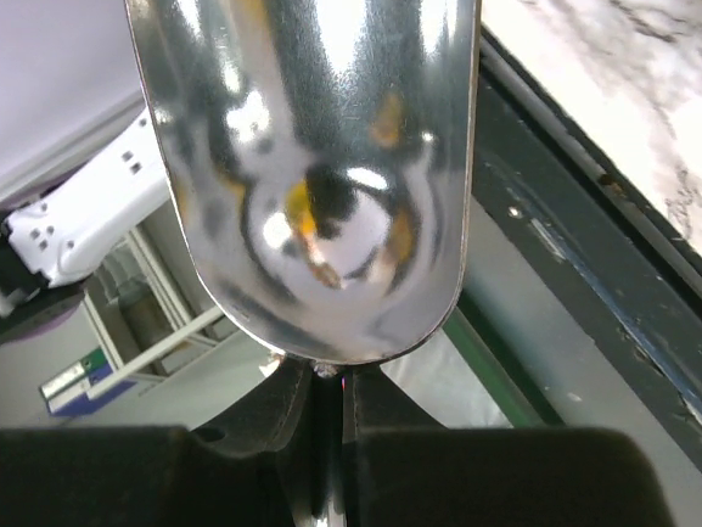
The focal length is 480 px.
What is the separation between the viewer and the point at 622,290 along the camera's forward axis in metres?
0.30

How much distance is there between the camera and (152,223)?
223.2 centimetres

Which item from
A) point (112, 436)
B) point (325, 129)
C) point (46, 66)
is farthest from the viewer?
point (46, 66)

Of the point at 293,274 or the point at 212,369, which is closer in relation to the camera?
the point at 293,274

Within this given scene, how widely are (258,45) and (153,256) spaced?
210.6 centimetres

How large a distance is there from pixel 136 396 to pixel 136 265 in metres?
0.54

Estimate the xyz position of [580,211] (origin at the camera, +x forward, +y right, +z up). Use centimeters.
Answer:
(28.6, 13.9, 3.2)

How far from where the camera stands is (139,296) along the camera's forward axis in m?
1.95

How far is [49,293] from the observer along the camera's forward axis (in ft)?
1.34

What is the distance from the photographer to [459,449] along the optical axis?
0.03 meters

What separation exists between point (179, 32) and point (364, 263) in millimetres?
52

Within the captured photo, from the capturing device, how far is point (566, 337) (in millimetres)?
414

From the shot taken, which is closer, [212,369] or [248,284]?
[248,284]

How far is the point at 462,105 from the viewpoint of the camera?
0.08 m

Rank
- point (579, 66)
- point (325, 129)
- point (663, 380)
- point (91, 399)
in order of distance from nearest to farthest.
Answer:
point (325, 129)
point (579, 66)
point (663, 380)
point (91, 399)

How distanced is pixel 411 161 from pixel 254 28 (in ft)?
0.11

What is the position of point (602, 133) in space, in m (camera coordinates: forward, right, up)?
(0.230, 0.122, 0.063)

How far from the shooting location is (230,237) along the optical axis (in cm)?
9.7

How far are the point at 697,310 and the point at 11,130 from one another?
2.292 ft

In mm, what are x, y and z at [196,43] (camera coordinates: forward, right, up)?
(80, -26, 37)

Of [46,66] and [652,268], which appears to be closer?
[652,268]

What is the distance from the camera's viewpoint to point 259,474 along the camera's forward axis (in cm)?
4.5

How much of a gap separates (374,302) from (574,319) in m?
0.33
